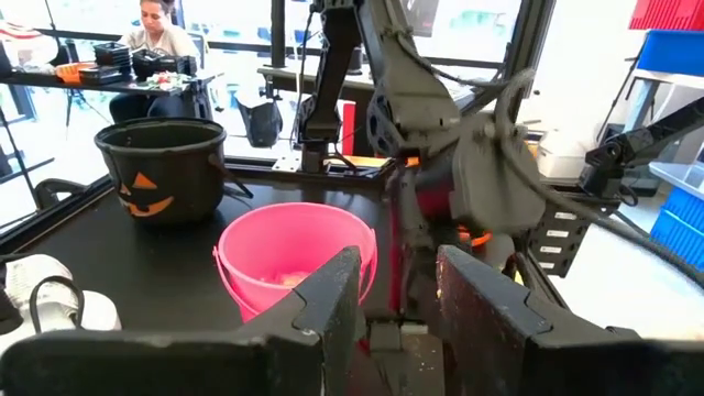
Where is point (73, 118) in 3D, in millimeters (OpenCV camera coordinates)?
(-2637, -779, 3294)

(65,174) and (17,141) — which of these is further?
(17,141)

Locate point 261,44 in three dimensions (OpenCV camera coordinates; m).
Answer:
(-0.848, -1.418, 3.202)

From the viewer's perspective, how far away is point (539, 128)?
309.0cm

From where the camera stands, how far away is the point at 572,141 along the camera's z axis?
3.113 metres

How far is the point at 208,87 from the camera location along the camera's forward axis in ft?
7.650

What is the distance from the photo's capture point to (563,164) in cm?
318.7

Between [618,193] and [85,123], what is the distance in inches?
158.43

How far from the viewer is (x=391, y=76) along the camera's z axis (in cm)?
31.7

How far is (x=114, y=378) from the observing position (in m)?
0.036

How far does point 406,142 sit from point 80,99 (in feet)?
13.185

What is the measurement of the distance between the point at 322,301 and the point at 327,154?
2.247 feet

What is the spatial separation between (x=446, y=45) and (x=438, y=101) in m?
3.353

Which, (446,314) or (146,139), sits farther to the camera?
(146,139)

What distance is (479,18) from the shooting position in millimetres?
3177

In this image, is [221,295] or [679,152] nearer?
[221,295]

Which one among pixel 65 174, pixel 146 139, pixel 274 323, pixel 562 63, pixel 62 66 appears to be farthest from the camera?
pixel 562 63

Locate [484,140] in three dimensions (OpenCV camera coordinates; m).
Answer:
(0.081, -0.038, 0.223)

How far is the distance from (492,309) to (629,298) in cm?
223.9

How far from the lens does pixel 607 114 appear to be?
298.8 centimetres

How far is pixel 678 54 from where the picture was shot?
72.57 inches

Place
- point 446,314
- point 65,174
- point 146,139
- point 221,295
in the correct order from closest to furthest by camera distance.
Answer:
1. point 446,314
2. point 221,295
3. point 146,139
4. point 65,174

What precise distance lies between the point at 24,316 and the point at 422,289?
0.363 meters
